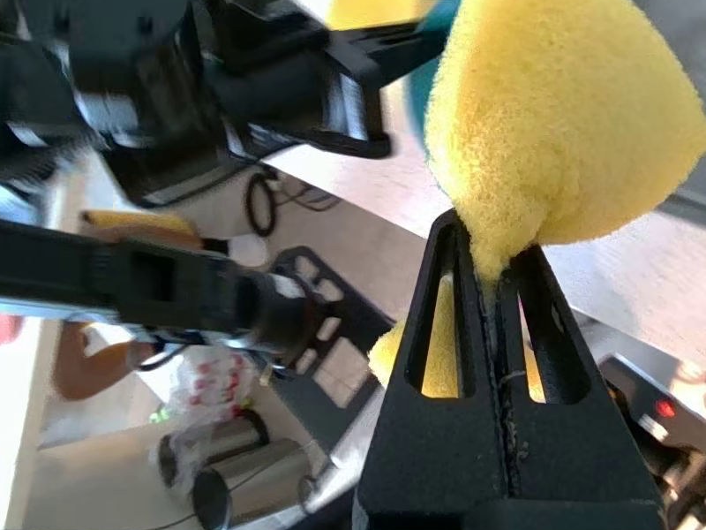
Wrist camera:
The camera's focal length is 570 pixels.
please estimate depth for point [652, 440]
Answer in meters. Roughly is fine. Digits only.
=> 1.0
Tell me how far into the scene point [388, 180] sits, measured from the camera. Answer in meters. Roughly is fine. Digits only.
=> 0.6
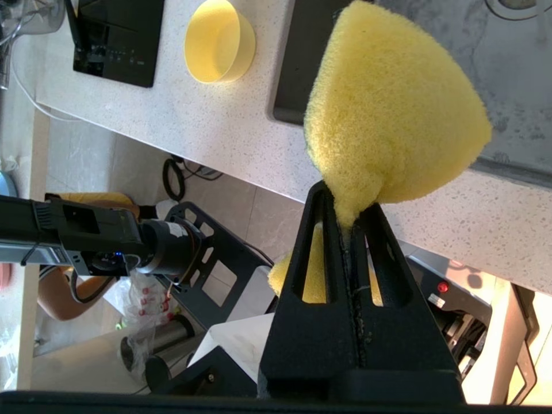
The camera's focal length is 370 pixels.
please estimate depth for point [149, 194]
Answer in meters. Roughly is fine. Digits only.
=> 2.2
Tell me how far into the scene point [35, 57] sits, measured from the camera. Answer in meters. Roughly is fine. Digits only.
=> 1.1
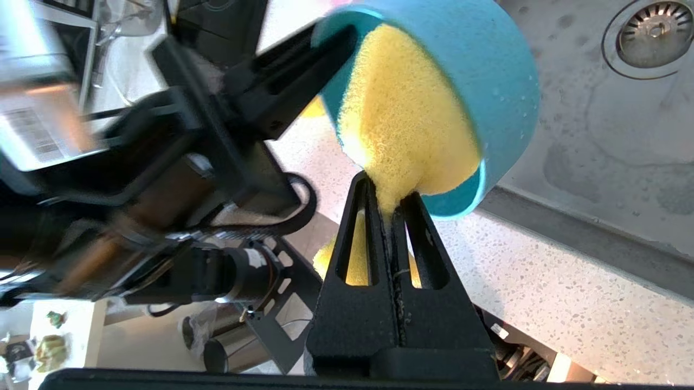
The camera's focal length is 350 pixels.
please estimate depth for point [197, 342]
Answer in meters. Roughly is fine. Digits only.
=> 1.9
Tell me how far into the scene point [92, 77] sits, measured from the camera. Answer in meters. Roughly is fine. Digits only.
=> 1.1
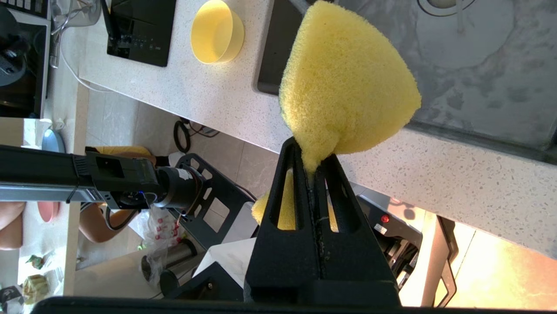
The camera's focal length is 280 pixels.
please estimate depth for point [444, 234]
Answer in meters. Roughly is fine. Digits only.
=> 0.9
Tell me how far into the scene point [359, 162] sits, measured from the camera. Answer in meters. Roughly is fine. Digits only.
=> 0.4
